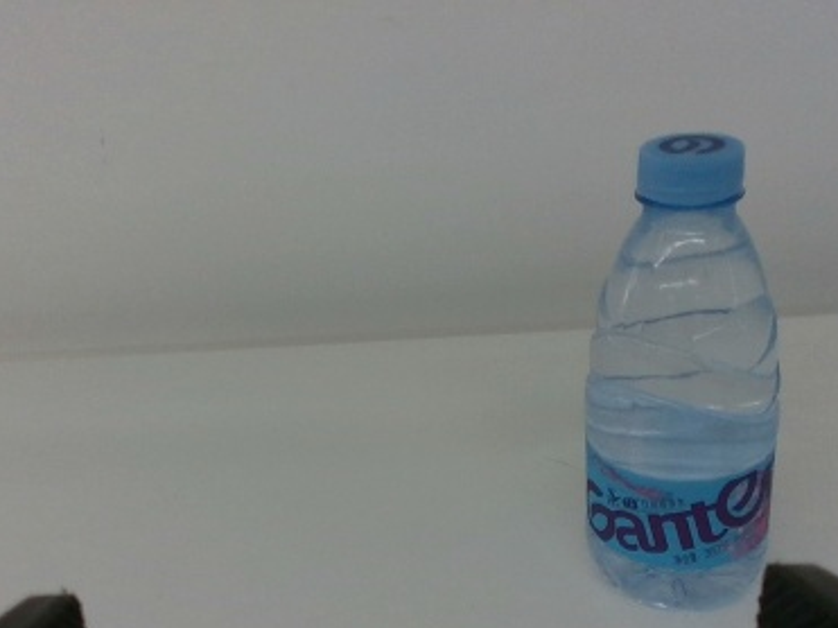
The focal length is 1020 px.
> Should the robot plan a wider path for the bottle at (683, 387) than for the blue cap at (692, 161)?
yes
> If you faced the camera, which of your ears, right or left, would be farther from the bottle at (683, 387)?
right
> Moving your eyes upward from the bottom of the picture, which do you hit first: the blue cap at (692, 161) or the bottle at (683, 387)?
the bottle
